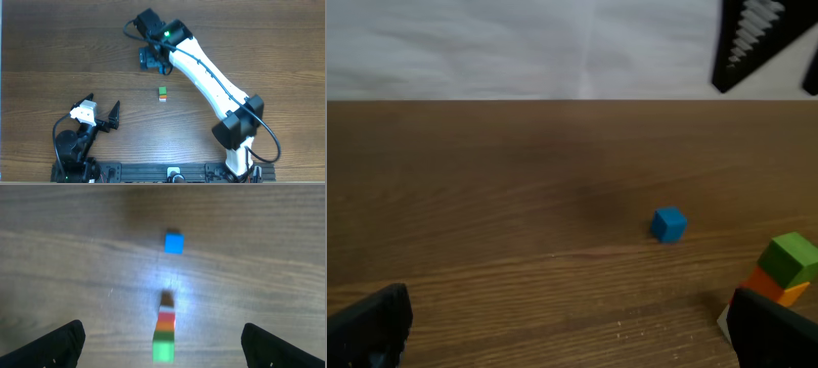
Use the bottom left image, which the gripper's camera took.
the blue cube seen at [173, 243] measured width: 28mm.
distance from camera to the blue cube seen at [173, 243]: 243mm.
